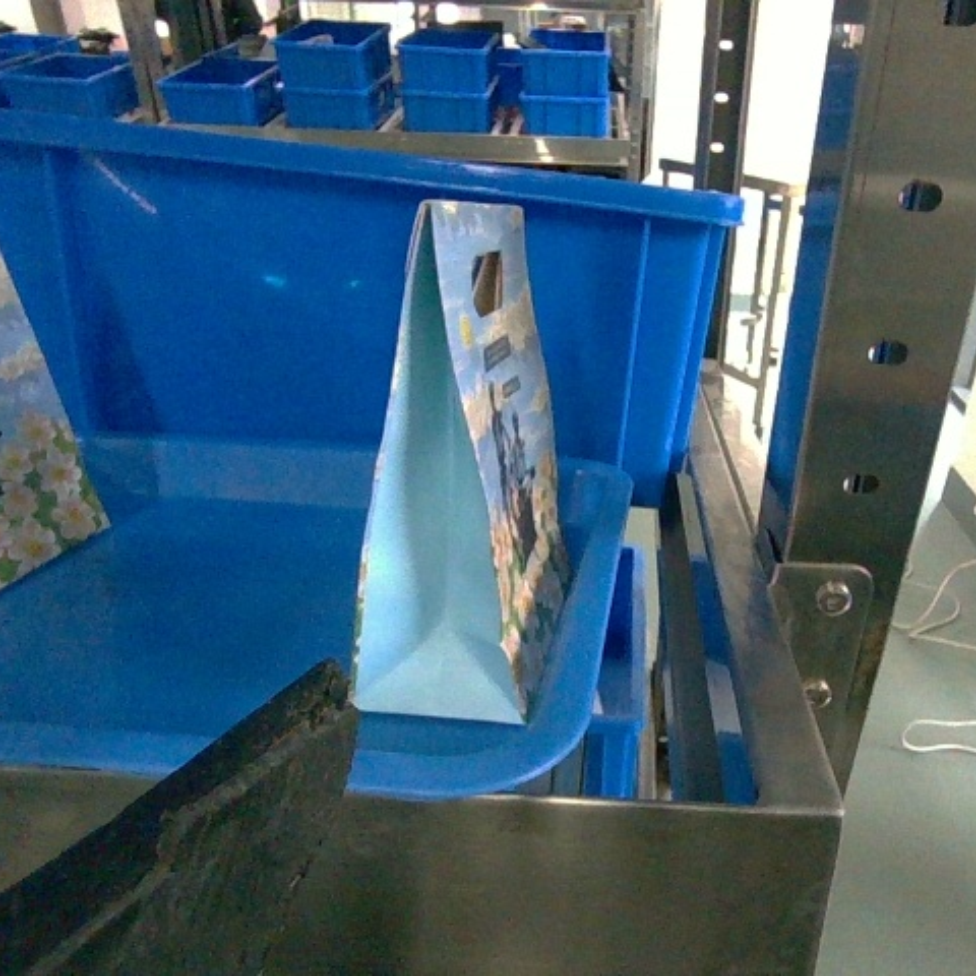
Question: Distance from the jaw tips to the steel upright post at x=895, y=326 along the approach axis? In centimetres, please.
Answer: Close to 18.2 cm.

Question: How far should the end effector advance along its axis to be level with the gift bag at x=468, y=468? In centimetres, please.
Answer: About 13.4 cm.

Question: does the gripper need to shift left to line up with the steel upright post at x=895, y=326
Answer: nope

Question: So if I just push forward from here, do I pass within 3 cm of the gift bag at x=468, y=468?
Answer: nope

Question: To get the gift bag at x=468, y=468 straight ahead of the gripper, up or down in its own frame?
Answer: Move the gripper down.

